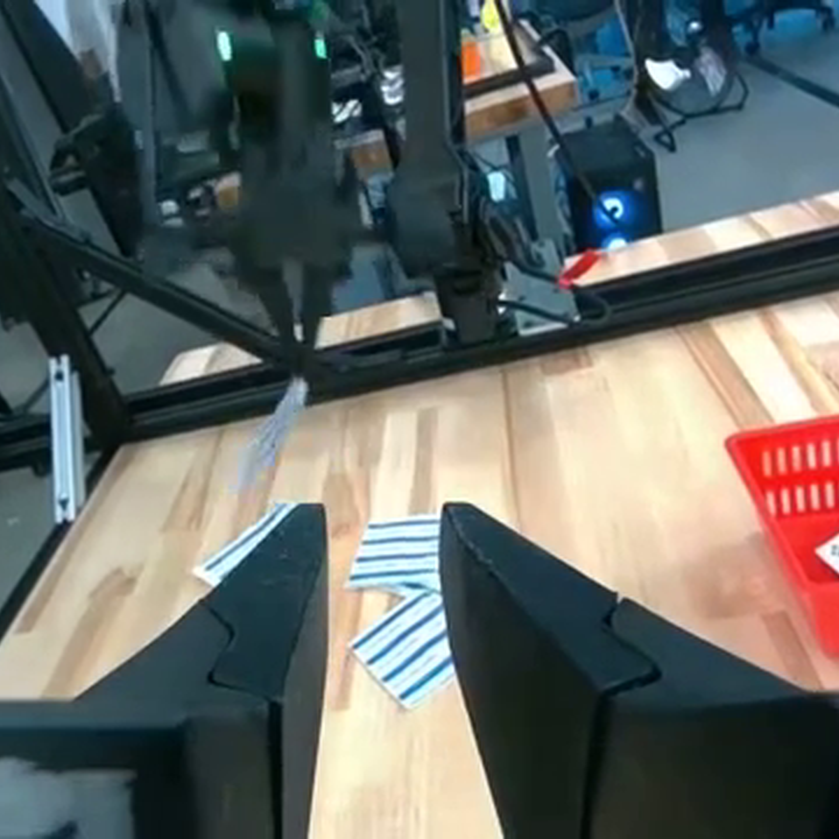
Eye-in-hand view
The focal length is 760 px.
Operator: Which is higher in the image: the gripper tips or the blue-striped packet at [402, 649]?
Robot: The gripper tips.
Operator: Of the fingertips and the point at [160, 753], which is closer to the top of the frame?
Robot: The fingertips.
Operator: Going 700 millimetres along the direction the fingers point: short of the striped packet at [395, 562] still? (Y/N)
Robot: N.
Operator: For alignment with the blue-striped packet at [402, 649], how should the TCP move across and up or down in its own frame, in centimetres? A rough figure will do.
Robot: right: 3; down: 22
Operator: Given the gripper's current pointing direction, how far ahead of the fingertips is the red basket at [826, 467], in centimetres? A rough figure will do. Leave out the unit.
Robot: 26
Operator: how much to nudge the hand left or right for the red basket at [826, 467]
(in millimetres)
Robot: right: 250
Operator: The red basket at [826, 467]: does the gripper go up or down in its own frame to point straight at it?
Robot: down
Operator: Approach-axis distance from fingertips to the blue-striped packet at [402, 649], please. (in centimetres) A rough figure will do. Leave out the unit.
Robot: 25
